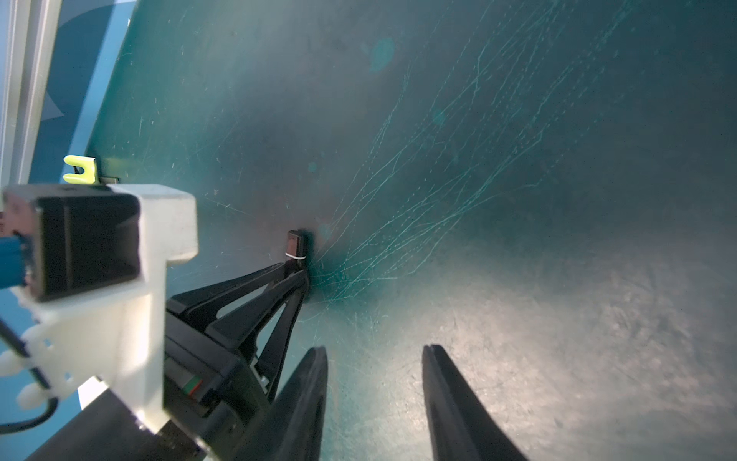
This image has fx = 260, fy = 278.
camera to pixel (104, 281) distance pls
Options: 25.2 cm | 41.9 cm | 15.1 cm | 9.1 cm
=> 9.1 cm
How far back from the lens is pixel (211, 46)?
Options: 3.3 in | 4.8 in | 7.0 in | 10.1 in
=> 10.1 in
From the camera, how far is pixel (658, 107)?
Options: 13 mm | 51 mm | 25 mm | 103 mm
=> 103 mm
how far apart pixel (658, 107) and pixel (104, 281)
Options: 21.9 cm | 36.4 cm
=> 21.9 cm
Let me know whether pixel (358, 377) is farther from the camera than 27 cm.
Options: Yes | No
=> No
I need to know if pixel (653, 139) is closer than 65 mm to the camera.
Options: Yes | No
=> No
